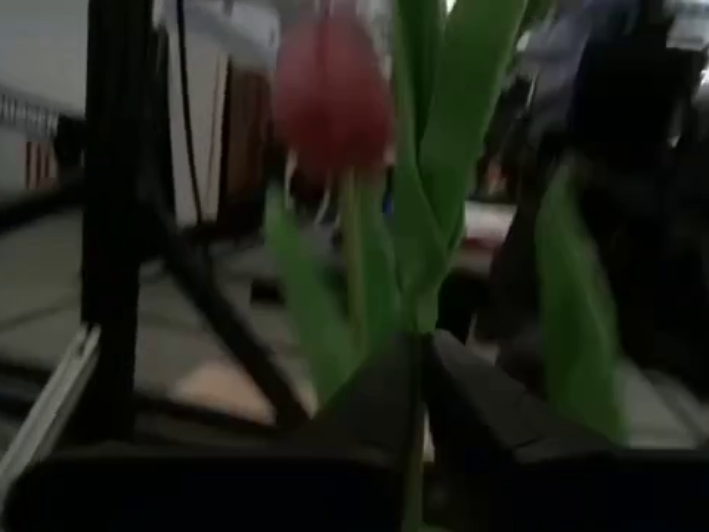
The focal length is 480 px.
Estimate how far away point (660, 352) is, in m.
0.176
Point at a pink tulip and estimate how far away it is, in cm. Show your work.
Pixel: (333, 111)
Edge pixels: (272, 104), (386, 83)
Size in the image = sqrt((386 - 272)^2 + (104 - 83)^2) = 116 px
True size: about 3.0 cm
Distance = focal length * true size / size in the image = 480 * 3.0 / 116 = 12.4 cm
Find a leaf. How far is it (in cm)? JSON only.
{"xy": [330, 352], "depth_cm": 12.1}
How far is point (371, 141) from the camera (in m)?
0.122
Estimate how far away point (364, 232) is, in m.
0.120
